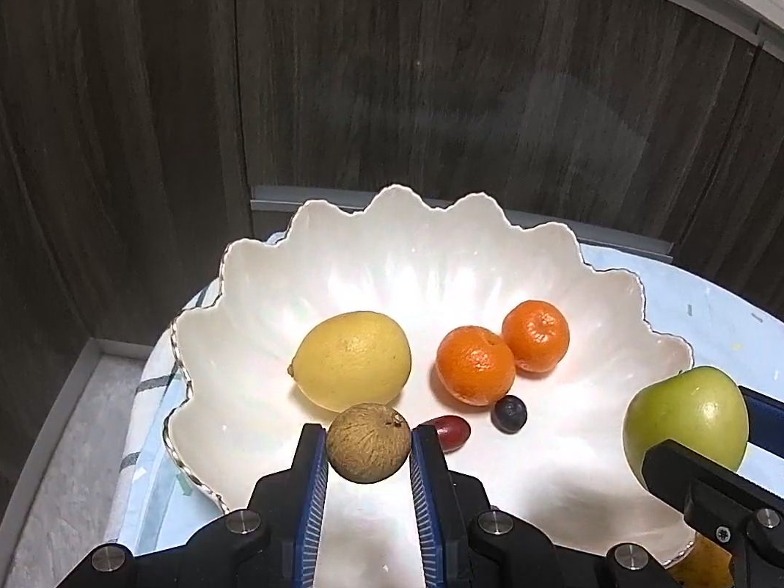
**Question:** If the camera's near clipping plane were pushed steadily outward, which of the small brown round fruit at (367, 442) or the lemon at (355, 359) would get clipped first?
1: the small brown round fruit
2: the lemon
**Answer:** 1

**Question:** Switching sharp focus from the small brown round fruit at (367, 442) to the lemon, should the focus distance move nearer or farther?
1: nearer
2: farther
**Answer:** 2

